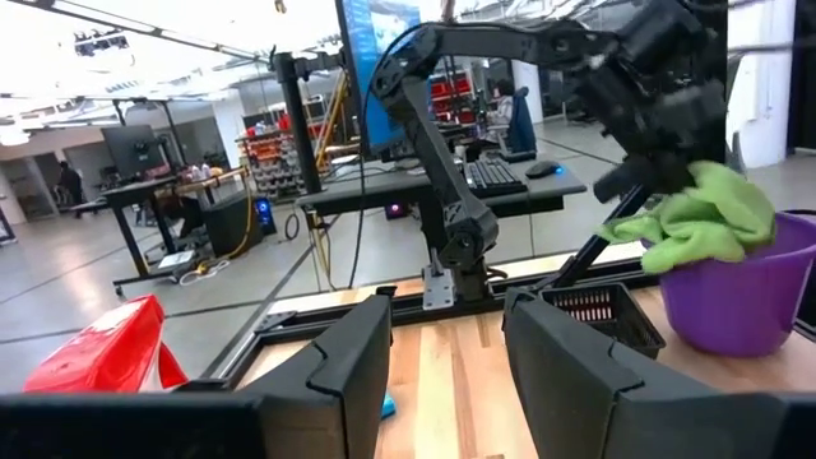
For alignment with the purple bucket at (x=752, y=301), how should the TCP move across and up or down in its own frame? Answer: 31.7 cm right, 14.1 cm down
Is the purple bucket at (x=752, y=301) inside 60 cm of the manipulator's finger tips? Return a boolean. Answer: True
